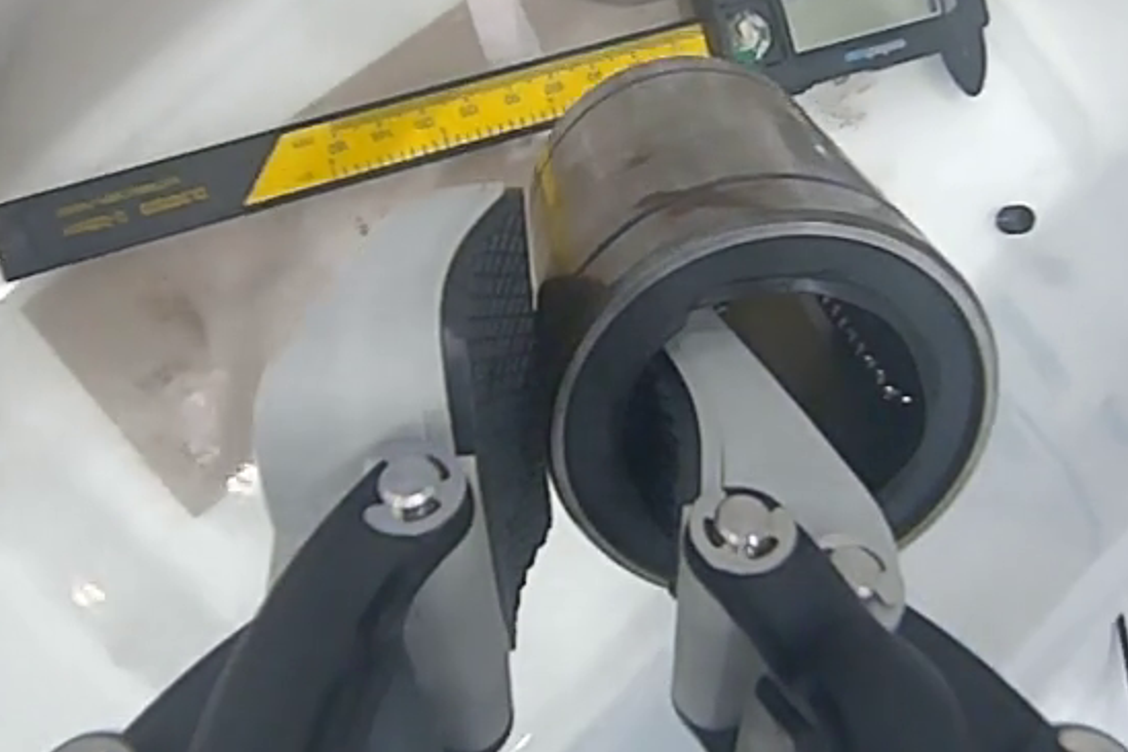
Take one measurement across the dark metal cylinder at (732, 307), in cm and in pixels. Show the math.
Actual size ≈ 4.8 cm
Edge pixels: (545, 340), (954, 270)
Apparent size = √((954 - 545)² + (340 - 270)²) = 415 px
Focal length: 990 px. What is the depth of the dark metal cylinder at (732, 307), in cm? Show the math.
Depth = focal length × actual size / apparent size = 990 × 4.8 / 415 = 11.5 cm
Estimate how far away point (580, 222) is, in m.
0.131
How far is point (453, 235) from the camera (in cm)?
11.8
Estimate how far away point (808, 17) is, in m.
0.230
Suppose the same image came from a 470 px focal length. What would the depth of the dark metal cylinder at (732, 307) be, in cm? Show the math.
Depth = focal length × actual size / apparent size = 470 × 4.8 / 415 = 5.4 cm
